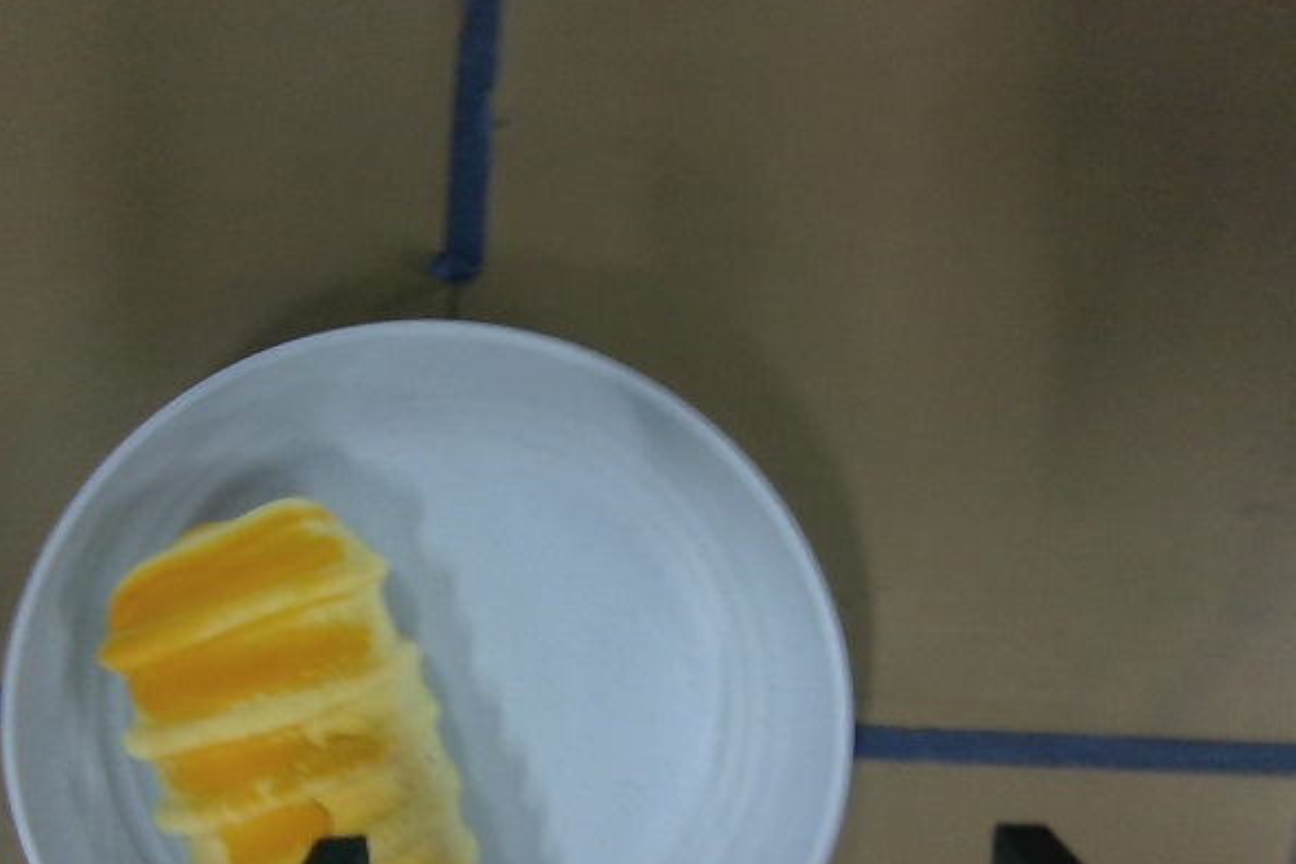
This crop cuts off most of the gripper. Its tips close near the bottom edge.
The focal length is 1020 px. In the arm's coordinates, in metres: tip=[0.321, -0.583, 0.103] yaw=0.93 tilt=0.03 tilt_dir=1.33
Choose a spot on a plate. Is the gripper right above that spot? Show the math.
Plate: at (606, 586)
Spot straight below the gripper: (632, 664)
Offset right in the picture: about -0.006 m
Offset up in the picture: about 0.022 m
Picture right, in the arm's axes = (cos(yaw), sin(yaw)) = (cos(0.93), sin(0.93)) = (0.598, 0.802)
Picture up, in the arm's axes = (-sin(yaw), cos(yaw)) = (-0.802, 0.598)
Move = offset right * picture right + offset up * picture up = -0.006 * (0.598, 0.802) + 0.022 * (-0.802, 0.598) = (-0.021, 0.008) m
Target = tip + move = (0.321, -0.583) + (-0.021, 0.008) = (0.300, -0.575) m
Distance to move = sqrt((-0.021)^2 + 0.008^2) = 0.022 m
Lined up (within 0.02 m)? 0.022 >= 0.02, so no
